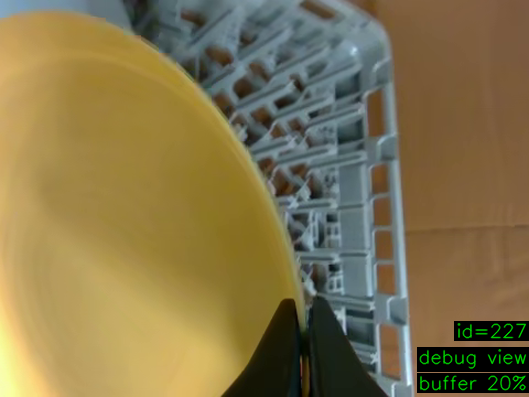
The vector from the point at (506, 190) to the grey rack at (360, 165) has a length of 198mm.
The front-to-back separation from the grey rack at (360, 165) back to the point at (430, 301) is 90mm.
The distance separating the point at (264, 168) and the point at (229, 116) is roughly 67mm.
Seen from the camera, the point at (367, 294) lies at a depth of 415mm.
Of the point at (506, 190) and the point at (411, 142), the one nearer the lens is the point at (506, 190).
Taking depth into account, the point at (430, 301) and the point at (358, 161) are 261mm apart.
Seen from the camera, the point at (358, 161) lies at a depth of 416mm.
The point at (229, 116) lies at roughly 368mm from the camera.
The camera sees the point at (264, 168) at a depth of 393mm.
